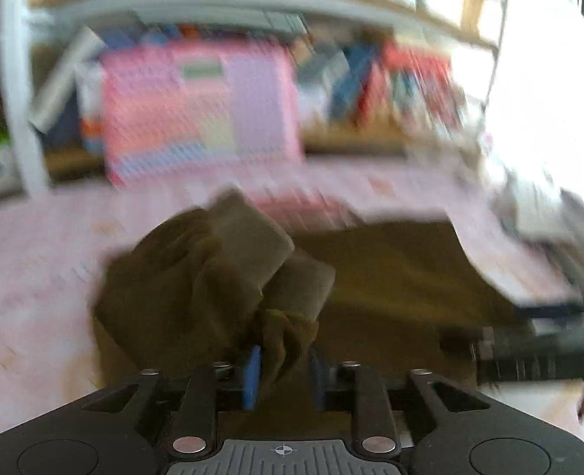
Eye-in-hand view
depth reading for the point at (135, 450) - 50 mm.
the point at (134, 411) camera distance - 63 mm.
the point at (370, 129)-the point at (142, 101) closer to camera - The point at (142, 101).
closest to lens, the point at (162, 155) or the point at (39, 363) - The point at (39, 363).
